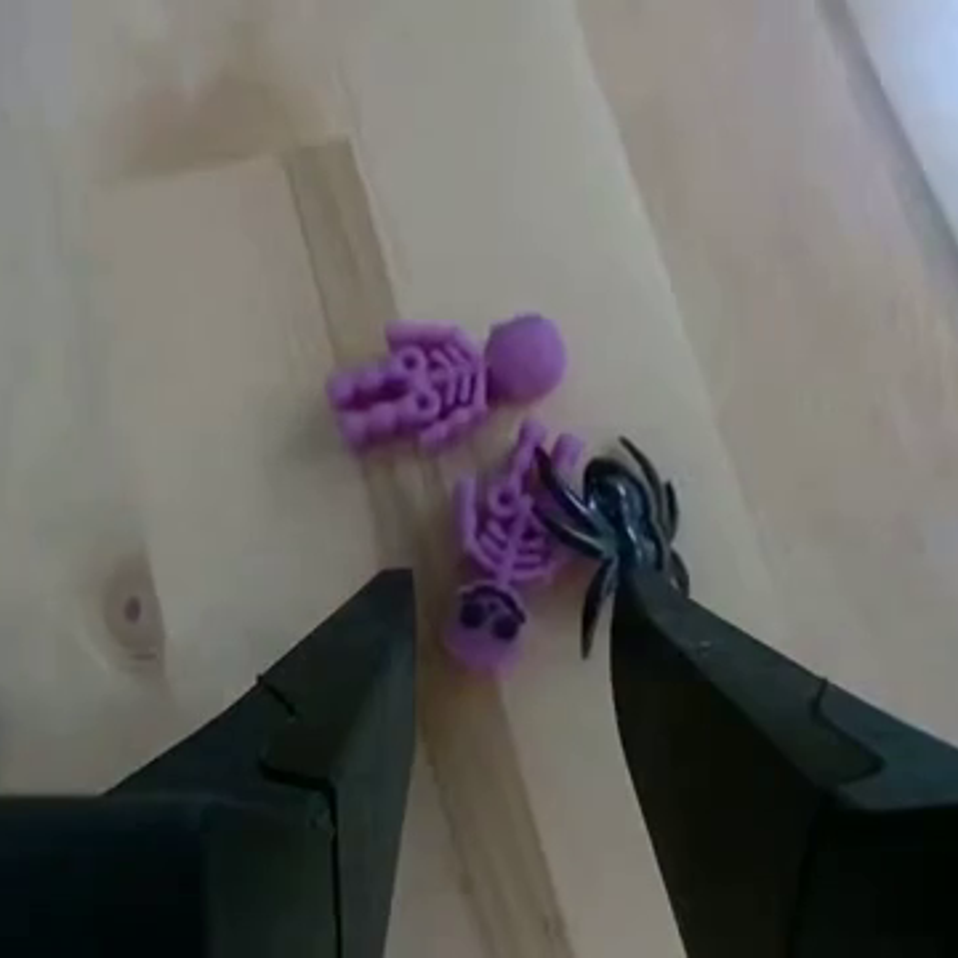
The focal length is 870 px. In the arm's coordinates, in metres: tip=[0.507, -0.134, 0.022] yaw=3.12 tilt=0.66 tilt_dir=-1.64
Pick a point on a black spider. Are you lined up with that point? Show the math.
Black spider: at (621, 520)
Spot straight below the gripper: (526, 625)
Offset right in the picture: about 0.014 m
Offset up in the picture: about 0.014 m
Picture right, in the arm's axes = (cos(yaw), sin(yaw)) = (cos(3.12), sin(3.12)) = (-1.000, 0.022)
Picture up, in the arm's axes = (-sin(yaw), cos(yaw)) = (-0.022, -1.000)
Move = offset right * picture right + offset up * picture up = 0.014 * (-1.000, 0.022) + 0.014 * (-0.022, -1.000) = (-0.014, -0.014) m
New position = tip + move = (0.507, -0.134) + (-0.014, -0.014) = (0.493, -0.148) m
Distance to move = sqrt((-0.014)^2 + (-0.014)^2) = 0.01980 m
Lined up (within 0.02 m)? 0.01980 < 0.02, so yes
